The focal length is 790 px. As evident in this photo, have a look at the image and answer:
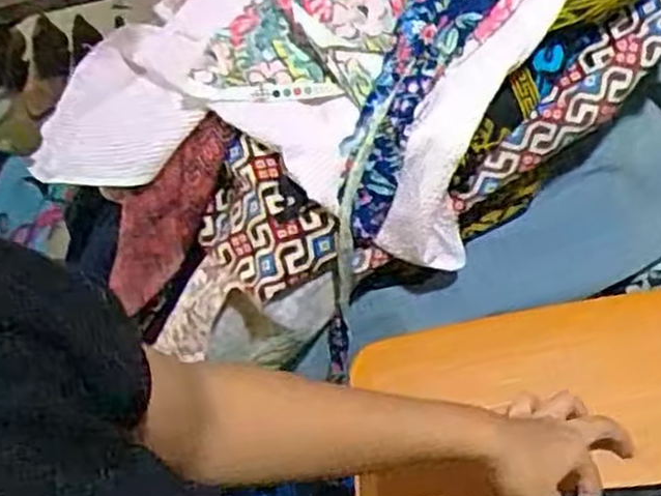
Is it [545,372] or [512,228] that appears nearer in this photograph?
[545,372]

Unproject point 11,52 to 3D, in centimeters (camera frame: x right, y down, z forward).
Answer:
(-62.8, -38.9, 163.9)

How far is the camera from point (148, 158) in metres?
0.771

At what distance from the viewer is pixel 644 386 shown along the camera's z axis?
64.7 centimetres

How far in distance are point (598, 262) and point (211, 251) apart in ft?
1.319

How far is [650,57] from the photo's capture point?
0.662 m

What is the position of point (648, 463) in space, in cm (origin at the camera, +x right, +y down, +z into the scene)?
(26.0, 17.7, 62.4)

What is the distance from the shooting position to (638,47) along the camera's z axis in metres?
0.663

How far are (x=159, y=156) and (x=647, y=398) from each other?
0.494 meters

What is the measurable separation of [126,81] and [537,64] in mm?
436

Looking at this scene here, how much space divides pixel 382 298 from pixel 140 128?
0.950ft

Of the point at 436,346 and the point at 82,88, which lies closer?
the point at 436,346

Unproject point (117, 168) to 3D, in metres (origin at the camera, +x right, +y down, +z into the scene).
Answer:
(-0.204, -0.077, 0.789)

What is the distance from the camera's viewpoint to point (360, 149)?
0.666 m

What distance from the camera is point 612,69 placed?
66.2cm

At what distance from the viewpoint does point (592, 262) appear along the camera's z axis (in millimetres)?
818

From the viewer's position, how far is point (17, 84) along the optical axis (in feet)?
5.490

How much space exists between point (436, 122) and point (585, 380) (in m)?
0.255

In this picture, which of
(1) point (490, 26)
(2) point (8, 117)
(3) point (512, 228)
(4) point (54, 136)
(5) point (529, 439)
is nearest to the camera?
(5) point (529, 439)

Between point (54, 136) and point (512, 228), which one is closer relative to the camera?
point (512, 228)

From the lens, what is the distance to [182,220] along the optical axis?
0.778 meters

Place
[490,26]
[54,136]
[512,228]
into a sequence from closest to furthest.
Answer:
[490,26]
[512,228]
[54,136]

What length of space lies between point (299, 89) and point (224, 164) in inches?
3.95
